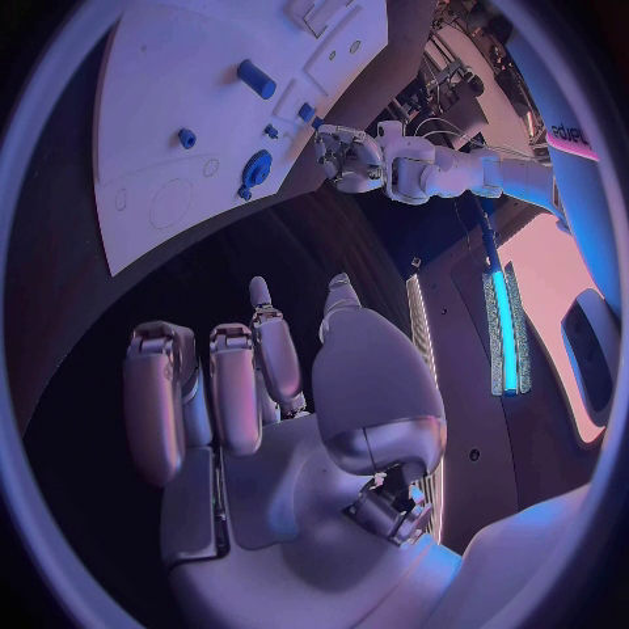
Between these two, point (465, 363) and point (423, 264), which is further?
point (423, 264)

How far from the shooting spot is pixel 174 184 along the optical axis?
0.145 m

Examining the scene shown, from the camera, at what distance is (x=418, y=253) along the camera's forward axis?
2.506 metres

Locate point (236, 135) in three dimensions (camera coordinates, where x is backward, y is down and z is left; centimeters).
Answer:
(-17.0, -18.2, 9.3)

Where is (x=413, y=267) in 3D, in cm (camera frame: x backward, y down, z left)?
(-261.5, -61.8, -174.1)

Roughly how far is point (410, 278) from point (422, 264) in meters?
0.284

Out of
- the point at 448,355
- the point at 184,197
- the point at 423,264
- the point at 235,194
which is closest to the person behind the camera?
the point at 184,197

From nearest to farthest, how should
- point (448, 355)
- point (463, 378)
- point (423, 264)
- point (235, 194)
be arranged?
point (235, 194)
point (463, 378)
point (448, 355)
point (423, 264)

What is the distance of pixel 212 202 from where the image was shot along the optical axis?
23.5 cm

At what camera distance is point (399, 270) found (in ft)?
8.886

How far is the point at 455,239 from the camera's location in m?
2.183

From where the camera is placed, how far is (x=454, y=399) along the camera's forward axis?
3.511 feet

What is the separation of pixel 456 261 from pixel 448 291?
1.772 ft

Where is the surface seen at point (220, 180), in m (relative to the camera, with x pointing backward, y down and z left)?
(-0.213, -0.158, 0.131)

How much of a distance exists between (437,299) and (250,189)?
7.756ft

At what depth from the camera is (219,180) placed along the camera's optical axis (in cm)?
21.0

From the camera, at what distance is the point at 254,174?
25.1 cm

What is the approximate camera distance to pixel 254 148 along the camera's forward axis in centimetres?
22.0

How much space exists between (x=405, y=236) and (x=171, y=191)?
303.2 cm

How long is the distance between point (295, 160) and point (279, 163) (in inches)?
2.58

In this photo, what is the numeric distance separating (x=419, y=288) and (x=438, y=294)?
16.21 inches

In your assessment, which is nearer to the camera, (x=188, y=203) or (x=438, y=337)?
(x=188, y=203)

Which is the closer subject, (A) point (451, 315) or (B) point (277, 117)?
(B) point (277, 117)
